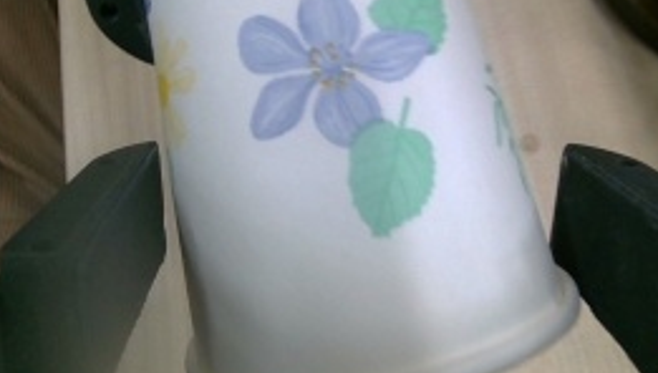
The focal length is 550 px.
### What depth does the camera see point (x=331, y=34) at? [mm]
approximately 70 mm

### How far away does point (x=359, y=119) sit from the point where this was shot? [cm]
approximately 6.8 cm

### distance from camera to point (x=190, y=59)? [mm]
approximately 75 mm

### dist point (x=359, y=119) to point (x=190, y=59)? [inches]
approximately 1.0 in

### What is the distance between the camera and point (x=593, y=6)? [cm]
approximately 18.5 cm

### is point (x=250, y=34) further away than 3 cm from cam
yes

